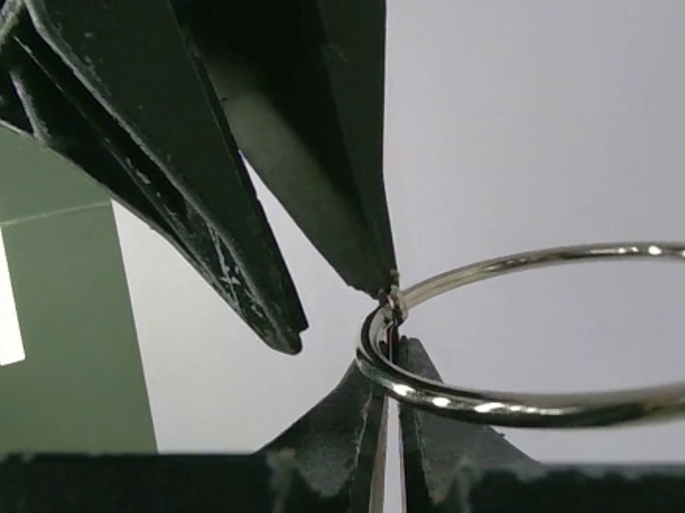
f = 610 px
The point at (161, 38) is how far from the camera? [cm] 11.1cm
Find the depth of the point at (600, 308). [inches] 26.0in
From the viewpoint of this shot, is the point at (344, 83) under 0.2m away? Yes
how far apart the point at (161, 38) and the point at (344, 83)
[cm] 3.9cm
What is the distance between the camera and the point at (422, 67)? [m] 0.708m
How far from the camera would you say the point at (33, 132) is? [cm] 16.0cm
